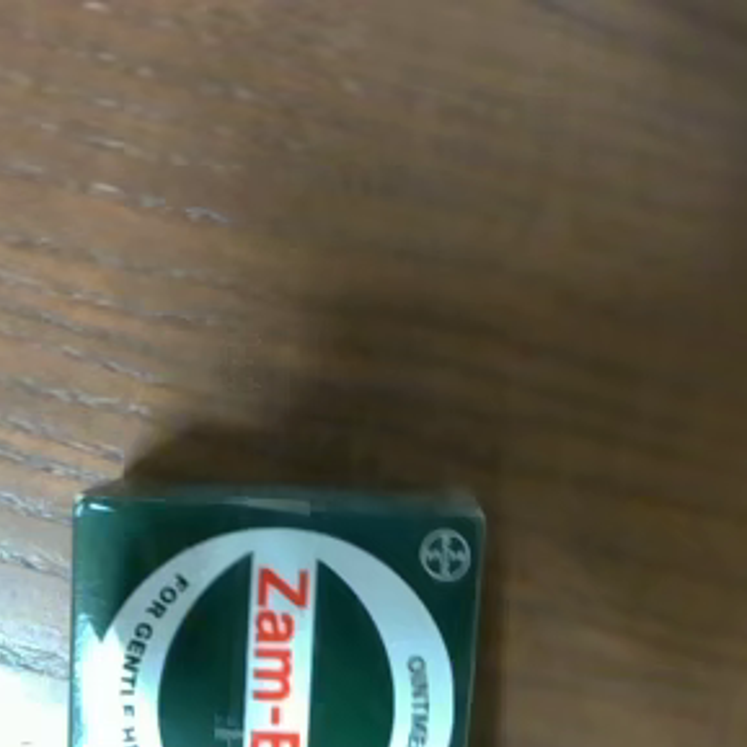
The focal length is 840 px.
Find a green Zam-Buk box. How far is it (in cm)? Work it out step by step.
Location: (277, 603)
Edges: (73, 686), (468, 696)
Span in pixels = sqrt((468 - 73)^2 + (696 - 686)^2) = 395 px
Real span ≈ 5.8 cm
Distance from the camera = focal length * real span / span in pixels = 840 * 5.8 / 395 = 12.3 cm
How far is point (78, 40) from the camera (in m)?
0.147
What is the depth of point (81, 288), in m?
0.148
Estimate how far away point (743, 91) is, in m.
0.154
